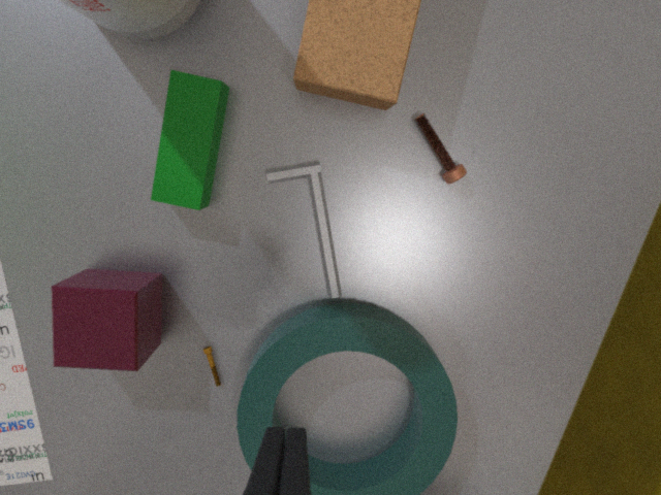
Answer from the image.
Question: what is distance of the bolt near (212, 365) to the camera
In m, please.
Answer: 0.275 m

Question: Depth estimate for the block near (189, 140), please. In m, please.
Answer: 0.237 m

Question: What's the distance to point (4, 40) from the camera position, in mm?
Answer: 249 mm

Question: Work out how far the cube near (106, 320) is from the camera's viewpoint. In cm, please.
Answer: 23.4 cm

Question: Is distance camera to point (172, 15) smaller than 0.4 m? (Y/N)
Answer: Y

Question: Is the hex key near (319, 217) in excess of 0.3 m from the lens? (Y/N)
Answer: N

